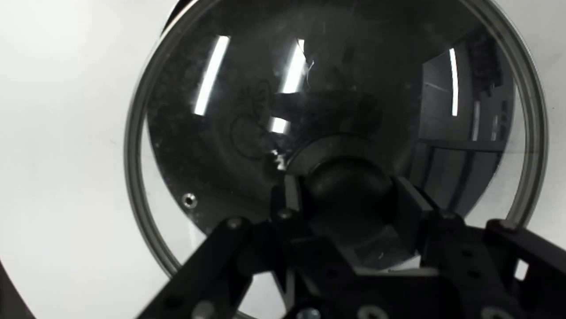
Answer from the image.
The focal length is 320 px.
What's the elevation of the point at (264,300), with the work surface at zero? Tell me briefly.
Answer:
Its height is 0.0 centimetres.
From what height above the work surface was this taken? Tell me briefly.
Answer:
It's 32.6 centimetres up.
